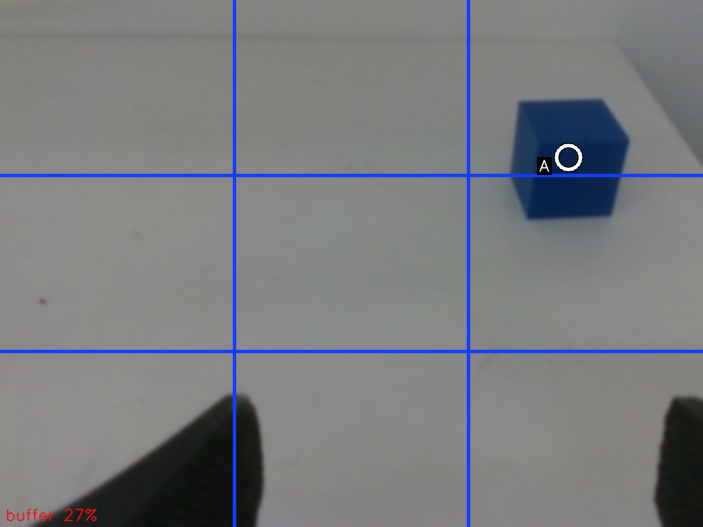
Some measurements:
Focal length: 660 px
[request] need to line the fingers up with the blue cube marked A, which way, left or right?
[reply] Right.
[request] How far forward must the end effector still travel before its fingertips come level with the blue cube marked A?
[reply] 25.6 cm.
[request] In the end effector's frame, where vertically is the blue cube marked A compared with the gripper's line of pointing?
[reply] Up 0.4 cm.
